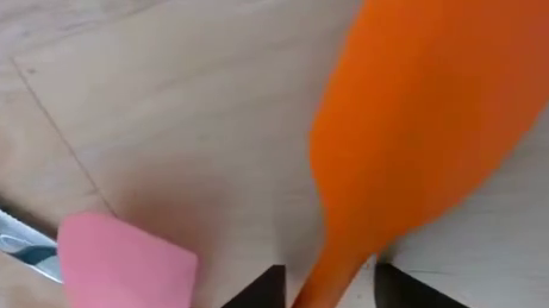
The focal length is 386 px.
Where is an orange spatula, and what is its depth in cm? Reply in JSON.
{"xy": [435, 111], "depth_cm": 6.8}
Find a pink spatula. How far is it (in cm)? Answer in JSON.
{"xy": [128, 283], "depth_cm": 10.2}
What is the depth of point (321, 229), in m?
0.092
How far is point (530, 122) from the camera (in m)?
0.067
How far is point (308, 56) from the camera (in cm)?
6.8
